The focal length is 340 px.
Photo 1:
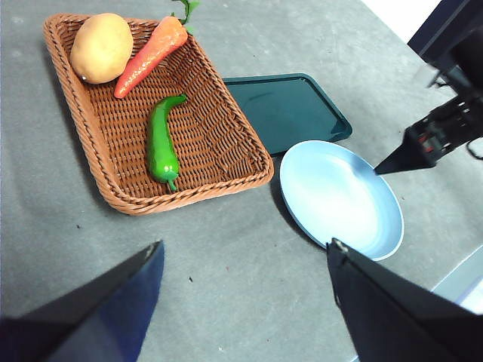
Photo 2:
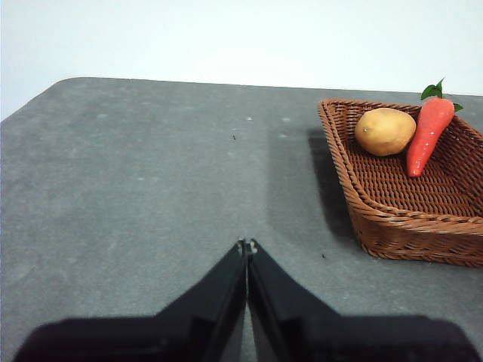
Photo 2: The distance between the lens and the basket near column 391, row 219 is 0.257 meters.
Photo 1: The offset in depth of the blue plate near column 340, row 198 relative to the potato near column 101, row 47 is 0.115 meters.
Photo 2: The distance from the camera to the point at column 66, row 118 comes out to 0.526 meters.
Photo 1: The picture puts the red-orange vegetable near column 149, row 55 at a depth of 0.449 meters.
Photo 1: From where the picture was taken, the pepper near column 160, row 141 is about 0.389 meters away.
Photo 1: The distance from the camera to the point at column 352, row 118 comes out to 0.656 meters.
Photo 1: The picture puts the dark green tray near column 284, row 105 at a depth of 0.594 meters.
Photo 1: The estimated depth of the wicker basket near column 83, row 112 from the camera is 0.346 meters.
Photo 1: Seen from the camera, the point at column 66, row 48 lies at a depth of 0.419 meters.
